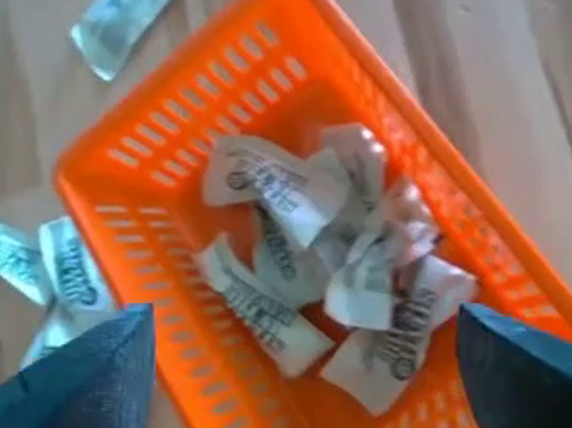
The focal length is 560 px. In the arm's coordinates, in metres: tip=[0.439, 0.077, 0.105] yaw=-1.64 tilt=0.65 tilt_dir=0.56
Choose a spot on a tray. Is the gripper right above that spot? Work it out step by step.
Tray: pixel (220, 125)
Where the gripper would land: (392, 321)
Error right in the image ≈ -0.067 m
Error up in the image ≈ 0.078 m
Image right, in the arm's axes = (cos(yaw), sin(yaw)) = (cos(-1.64), sin(-1.64)) = (-0.069, -0.998)
Image up, in the arm's axes = (-sin(yaw), cos(yaw)) = (0.998, -0.069)
Move = error right * image right + error up * image up = -0.067 * (-0.069, -0.998) + 0.078 * (0.998, -0.069) = (0.082, 0.061) m
New position = tip + move = (0.439, 0.077) + (0.082, 0.061) = (0.521, 0.138) m
Distance to move = sqrt(0.082^2 + 0.061^2) = 0.102 m
Lined up (within 0.02 m)? 0.102 >= 0.02, so no
